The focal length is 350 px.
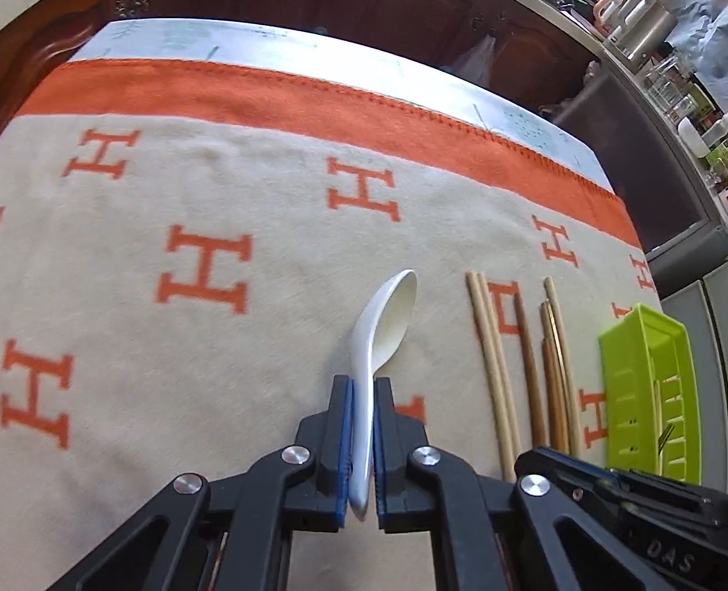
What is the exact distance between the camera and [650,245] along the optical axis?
1.927ft

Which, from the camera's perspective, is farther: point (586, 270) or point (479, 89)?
point (479, 89)

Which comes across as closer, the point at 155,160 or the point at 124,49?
the point at 155,160

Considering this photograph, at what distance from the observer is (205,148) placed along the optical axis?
18.8cm

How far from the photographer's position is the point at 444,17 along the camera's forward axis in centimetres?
68.0

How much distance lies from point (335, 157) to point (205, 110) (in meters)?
0.100

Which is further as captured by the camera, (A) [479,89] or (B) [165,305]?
(A) [479,89]

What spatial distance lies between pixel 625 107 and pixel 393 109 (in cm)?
83.5

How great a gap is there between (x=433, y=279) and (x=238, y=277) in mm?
110

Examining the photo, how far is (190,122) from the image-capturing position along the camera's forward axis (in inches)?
7.57

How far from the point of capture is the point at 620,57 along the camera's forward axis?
0.692 metres

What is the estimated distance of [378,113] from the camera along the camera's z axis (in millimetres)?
255

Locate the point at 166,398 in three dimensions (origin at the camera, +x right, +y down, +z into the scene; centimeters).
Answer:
(-8.6, 4.5, 13.2)

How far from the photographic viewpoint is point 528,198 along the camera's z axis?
0.277m

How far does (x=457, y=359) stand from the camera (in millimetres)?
188

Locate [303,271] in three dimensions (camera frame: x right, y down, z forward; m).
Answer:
(-0.031, -0.012, 0.178)

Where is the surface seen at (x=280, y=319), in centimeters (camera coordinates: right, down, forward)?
(-4.0, 1.1, 16.4)

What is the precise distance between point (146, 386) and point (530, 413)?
210 millimetres

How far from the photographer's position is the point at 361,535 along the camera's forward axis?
134mm

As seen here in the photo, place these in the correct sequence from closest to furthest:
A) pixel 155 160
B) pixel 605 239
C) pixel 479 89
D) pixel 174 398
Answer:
pixel 174 398
pixel 155 160
pixel 605 239
pixel 479 89

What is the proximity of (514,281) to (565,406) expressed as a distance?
0.305 ft

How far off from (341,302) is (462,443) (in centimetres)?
9.8

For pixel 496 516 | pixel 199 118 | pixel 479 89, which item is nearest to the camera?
pixel 496 516
